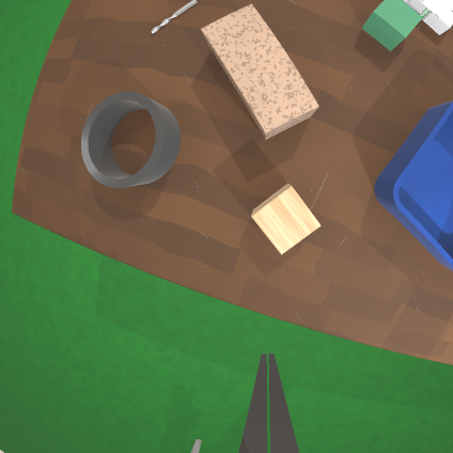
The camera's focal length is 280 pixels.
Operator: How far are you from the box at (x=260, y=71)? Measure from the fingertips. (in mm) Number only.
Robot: 216
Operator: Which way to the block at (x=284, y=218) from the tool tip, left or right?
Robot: right
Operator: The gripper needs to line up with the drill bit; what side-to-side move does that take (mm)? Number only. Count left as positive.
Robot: 100
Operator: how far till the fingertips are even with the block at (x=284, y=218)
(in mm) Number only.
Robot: 154
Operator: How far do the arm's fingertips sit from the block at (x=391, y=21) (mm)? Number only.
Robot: 308
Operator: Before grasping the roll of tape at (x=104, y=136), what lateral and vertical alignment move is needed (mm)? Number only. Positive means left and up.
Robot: (173, 120)
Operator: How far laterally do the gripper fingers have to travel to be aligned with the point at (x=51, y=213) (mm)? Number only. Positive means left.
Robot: 280
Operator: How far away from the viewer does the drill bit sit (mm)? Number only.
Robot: 226
